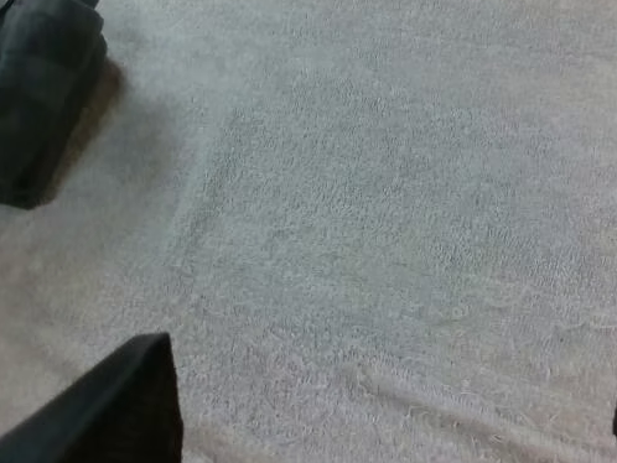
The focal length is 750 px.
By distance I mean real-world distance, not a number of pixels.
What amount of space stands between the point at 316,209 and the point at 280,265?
4.4 centimetres

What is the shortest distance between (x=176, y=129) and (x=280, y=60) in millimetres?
95

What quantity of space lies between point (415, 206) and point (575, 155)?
0.101 meters

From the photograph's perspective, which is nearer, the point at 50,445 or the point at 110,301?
the point at 50,445

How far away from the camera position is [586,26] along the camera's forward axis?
48.9cm

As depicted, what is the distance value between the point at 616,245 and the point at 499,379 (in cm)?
10.0

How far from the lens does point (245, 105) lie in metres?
0.564

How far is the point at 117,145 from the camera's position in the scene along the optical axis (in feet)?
1.931

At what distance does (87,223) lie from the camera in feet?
1.850

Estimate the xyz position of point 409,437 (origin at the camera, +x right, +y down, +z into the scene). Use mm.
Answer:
(54, 111, 406)

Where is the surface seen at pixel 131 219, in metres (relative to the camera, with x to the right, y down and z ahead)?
(-0.127, -0.009, 0.552)

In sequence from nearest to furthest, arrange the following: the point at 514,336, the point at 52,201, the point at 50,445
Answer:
the point at 50,445, the point at 514,336, the point at 52,201

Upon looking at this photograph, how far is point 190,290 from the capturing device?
19.88 inches

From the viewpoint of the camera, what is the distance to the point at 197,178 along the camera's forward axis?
1.796 feet

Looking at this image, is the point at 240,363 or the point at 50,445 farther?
the point at 240,363

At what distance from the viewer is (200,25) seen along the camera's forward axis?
621mm

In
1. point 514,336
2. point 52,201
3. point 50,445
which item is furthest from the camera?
point 52,201

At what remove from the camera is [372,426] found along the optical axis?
417 mm

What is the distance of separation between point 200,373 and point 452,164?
8.11 inches

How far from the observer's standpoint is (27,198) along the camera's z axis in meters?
0.577

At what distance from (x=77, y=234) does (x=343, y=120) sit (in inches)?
8.33

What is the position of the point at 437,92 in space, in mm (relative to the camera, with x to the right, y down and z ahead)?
(88, -95, 508)
